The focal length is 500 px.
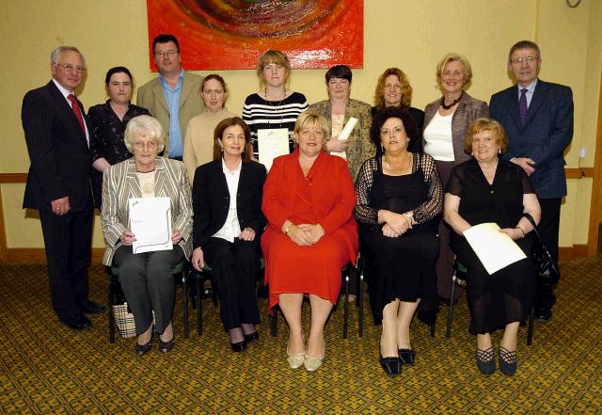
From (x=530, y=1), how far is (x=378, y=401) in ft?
13.3

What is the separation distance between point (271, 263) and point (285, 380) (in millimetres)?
723

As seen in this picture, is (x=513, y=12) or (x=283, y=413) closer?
(x=283, y=413)

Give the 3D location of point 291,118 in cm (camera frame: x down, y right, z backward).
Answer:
(-70, -8, -393)

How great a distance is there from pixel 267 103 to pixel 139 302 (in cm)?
178

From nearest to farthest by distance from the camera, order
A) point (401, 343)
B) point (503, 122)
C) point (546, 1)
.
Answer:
1. point (401, 343)
2. point (503, 122)
3. point (546, 1)

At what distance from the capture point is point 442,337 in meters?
3.53

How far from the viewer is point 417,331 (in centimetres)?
363

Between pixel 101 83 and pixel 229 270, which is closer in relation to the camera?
pixel 229 270

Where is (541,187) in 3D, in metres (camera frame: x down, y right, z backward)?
(-0.15, 1.78, -3.71)

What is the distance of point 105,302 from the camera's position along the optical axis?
4.26 meters

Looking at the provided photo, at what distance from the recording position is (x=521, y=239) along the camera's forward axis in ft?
10.6

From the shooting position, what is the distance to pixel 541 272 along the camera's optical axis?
318cm

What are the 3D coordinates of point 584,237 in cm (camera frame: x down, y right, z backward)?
(32, 300, -530)

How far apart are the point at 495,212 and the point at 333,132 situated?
1314 millimetres

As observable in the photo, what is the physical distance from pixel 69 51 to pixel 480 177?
9.82 feet

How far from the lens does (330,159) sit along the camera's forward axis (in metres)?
3.44

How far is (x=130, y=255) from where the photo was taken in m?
3.33

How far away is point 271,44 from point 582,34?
117 inches

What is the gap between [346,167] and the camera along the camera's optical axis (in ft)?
11.4

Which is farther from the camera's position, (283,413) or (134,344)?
(134,344)

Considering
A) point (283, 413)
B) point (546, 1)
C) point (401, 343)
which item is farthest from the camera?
point (546, 1)

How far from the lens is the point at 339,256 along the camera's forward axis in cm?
322
